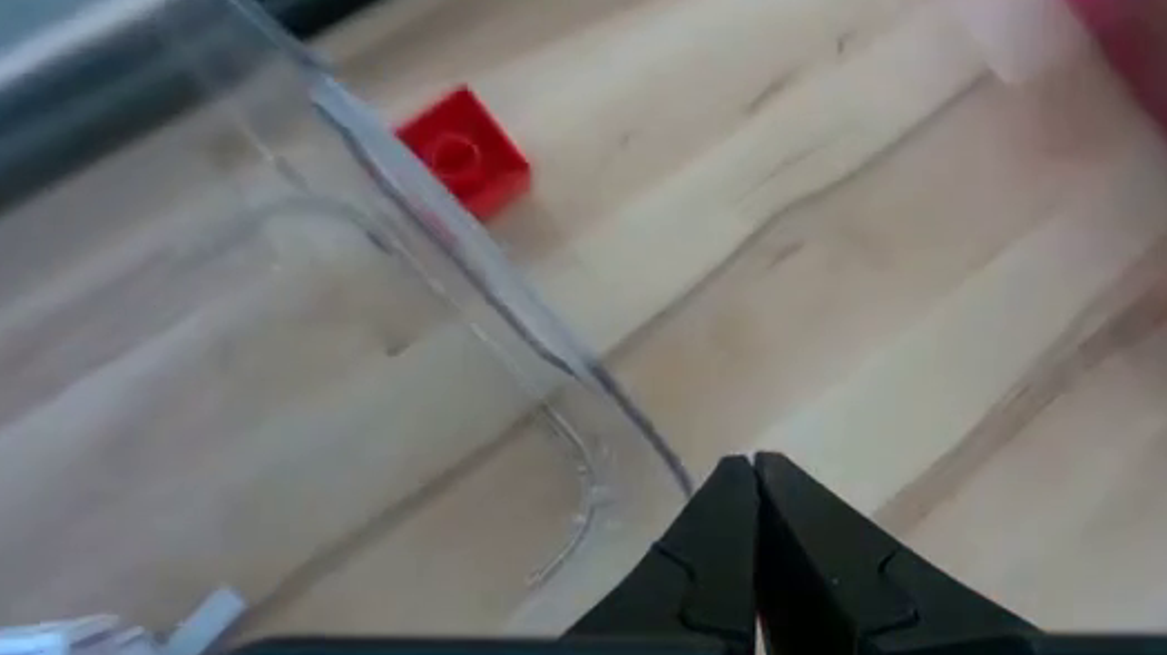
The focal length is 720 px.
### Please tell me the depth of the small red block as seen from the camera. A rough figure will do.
21 centimetres

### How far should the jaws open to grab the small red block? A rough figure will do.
2 centimetres

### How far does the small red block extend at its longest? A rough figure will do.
3 centimetres

